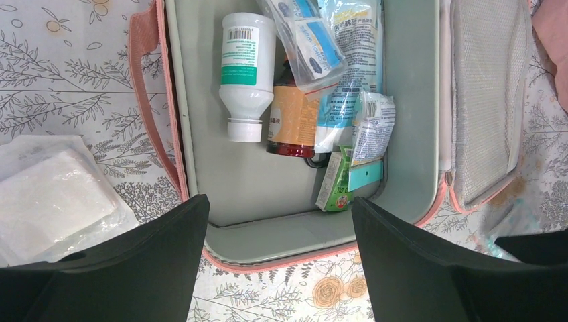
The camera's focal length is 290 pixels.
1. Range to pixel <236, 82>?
23 cm
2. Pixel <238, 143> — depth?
28 cm
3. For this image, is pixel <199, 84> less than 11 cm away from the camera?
No
